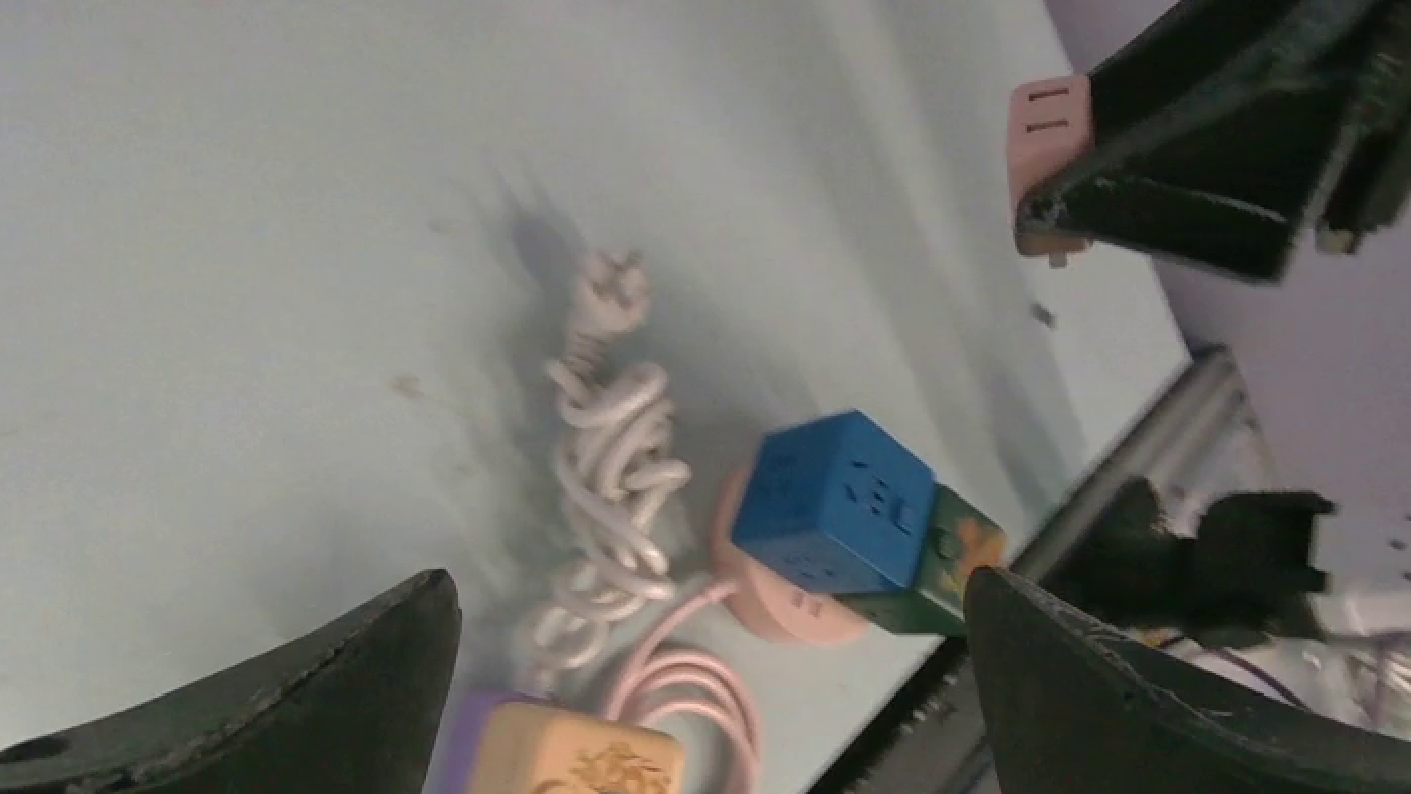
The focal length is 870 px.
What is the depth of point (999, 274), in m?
0.593
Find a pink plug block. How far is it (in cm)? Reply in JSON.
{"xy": [1052, 127], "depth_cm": 27.5}
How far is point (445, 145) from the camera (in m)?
0.372
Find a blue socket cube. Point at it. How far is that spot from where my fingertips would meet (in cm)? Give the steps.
Where the fingertips would meet: pixel (709, 583), depth ≈ 14.9 cm
Blue socket cube: pixel (833, 519), depth ≈ 35.0 cm
Forward = object depth - fingertip depth = 35.0 - 14.9 = 20.1 cm
Right of the fingertips ≈ 4.7 cm
Down from the fingertips ≈ -0.2 cm
Straight-line distance = √(forward² + right² + down²) = √(20.1² + 4.7² + (-0.2)²) = 20.6 cm
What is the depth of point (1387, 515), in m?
0.457
